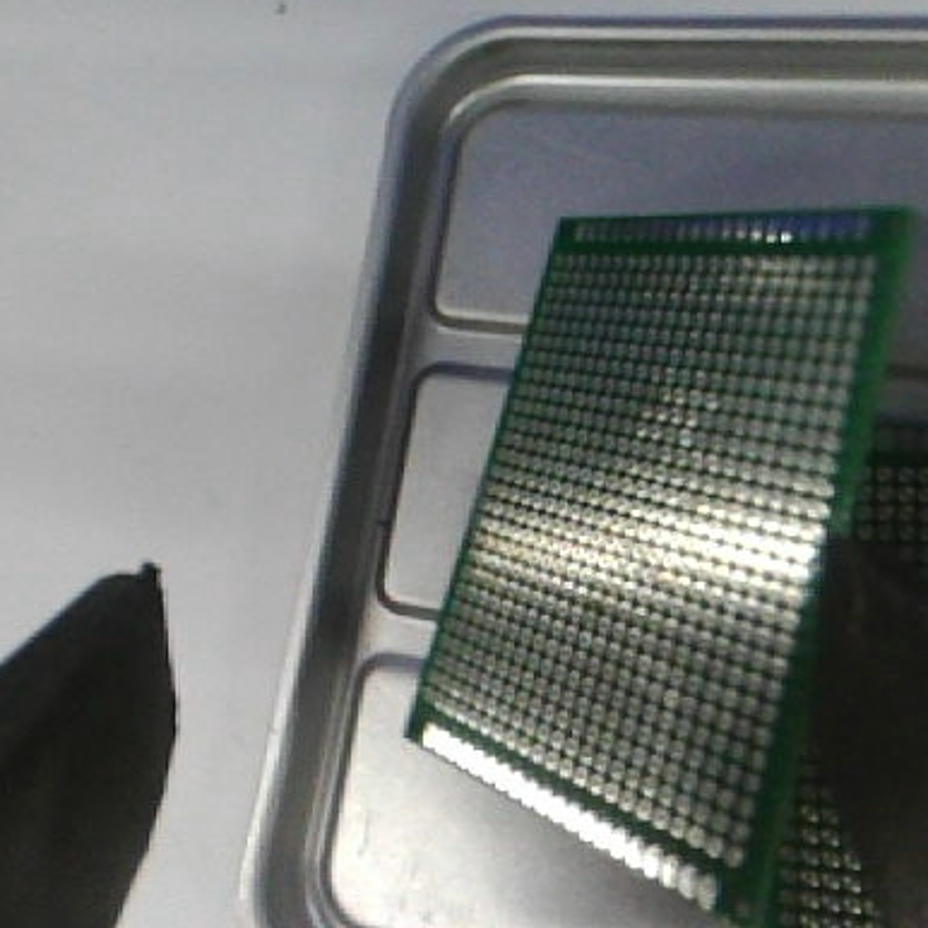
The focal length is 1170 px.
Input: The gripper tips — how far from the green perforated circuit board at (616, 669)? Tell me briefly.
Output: Measured from the fingertips, the green perforated circuit board at (616, 669) is 2.3 centimeters away.
